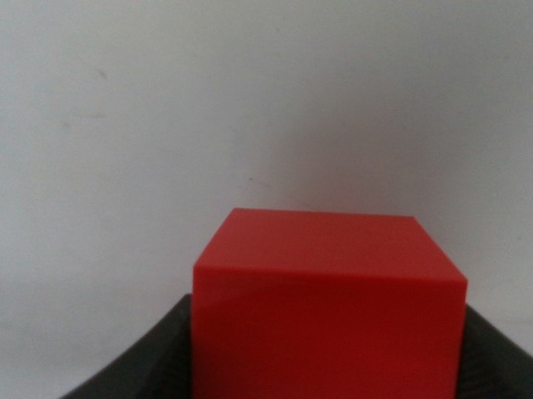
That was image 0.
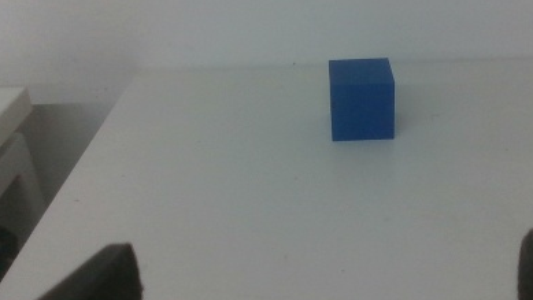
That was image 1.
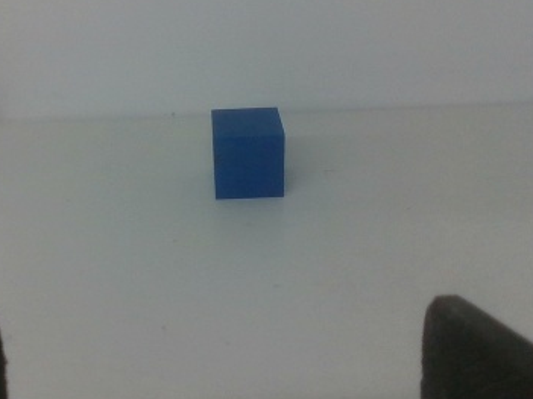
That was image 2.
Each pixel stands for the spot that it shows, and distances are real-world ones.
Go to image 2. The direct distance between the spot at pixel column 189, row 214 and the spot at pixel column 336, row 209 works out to 0.10 m.
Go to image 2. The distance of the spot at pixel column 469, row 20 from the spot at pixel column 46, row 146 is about 0.38 m.
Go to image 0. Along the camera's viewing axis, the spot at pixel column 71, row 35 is 0.15 m out.
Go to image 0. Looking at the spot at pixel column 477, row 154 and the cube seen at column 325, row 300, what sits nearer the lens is the cube seen at column 325, row 300.
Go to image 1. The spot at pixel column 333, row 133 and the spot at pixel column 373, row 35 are 0.16 m apart.
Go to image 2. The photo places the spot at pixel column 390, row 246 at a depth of 0.45 m.
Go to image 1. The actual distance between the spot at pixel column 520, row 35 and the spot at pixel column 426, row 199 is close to 0.27 m.
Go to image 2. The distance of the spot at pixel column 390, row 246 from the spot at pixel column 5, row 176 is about 0.31 m.
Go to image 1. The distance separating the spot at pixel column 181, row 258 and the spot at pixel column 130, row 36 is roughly 0.33 m.
